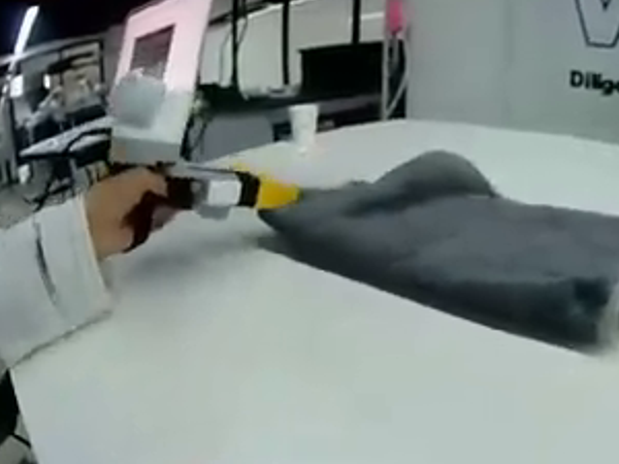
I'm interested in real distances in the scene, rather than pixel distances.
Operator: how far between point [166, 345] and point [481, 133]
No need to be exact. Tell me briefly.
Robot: Between point [166, 345] and point [481, 133], the distance is 933 millimeters.
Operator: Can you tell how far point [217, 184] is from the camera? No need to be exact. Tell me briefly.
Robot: The range from the camera to point [217, 184] is 360 millimeters.
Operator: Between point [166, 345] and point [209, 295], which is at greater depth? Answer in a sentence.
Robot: Of the pair point [166, 345] and point [209, 295], the one farther out is point [209, 295].
